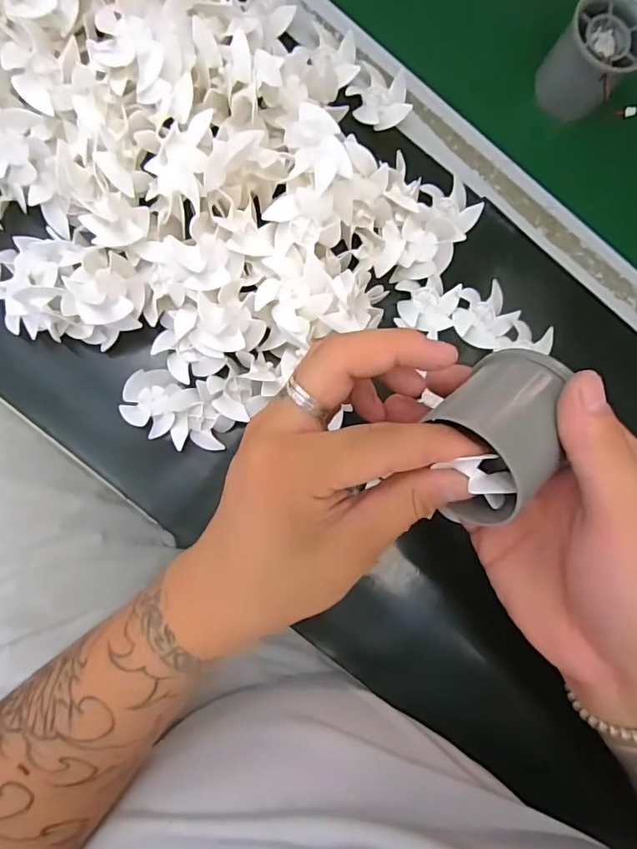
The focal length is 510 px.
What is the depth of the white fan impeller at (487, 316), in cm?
33.5
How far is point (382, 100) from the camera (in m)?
0.334
